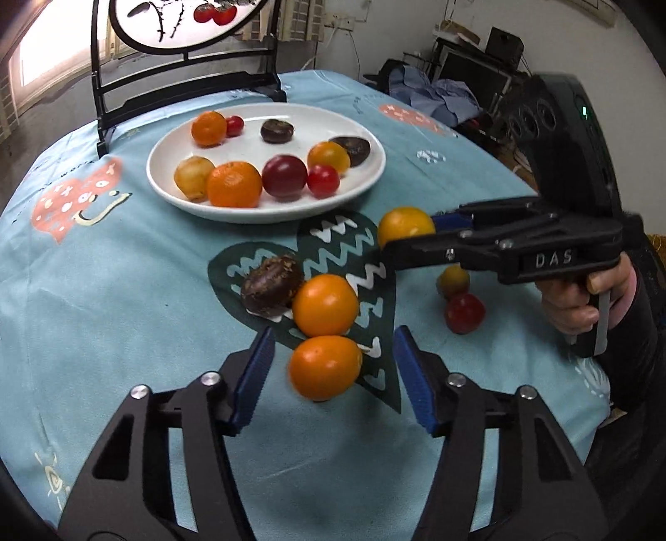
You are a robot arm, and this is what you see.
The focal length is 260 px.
(1) So which is further, the tabletop at (125, 291) or point (445, 80)?
Solution: point (445, 80)
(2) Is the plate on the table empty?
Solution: No, it is not.
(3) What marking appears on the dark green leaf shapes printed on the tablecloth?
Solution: Light zigzag lines
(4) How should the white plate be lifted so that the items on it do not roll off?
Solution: Keep the plate level and raise it slowly with a firm grip on its rim.
(5) How far does the camera sit from point (296, 110) (millimetres)? Just the number.
Solution: 319
